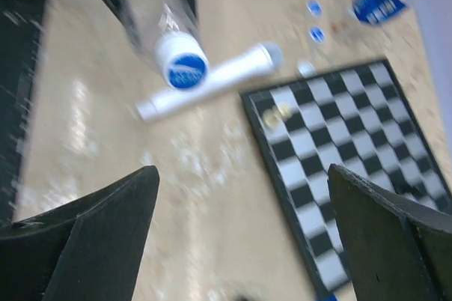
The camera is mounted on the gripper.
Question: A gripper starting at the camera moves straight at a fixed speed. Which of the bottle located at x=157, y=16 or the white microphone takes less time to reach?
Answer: The bottle.

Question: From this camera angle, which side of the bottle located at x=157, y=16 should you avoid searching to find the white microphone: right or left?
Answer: Left.

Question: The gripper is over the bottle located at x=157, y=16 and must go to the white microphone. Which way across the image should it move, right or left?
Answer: Right.

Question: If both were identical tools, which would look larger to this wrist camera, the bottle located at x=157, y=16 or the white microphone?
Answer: The bottle.

